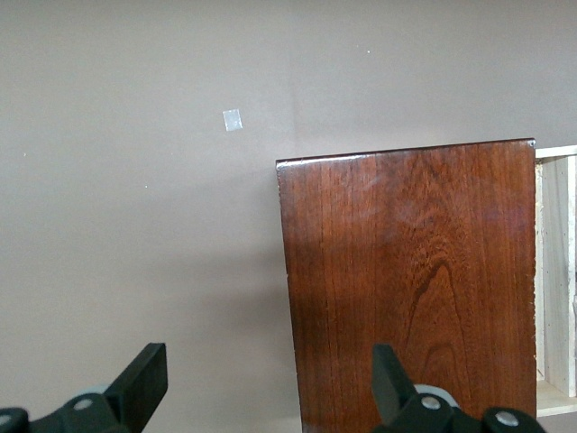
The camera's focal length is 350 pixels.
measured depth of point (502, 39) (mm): 532
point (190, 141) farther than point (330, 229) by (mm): 188
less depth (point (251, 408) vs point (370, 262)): point (370, 262)
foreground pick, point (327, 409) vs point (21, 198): point (327, 409)
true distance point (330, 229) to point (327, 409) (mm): 191
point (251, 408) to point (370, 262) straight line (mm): 393
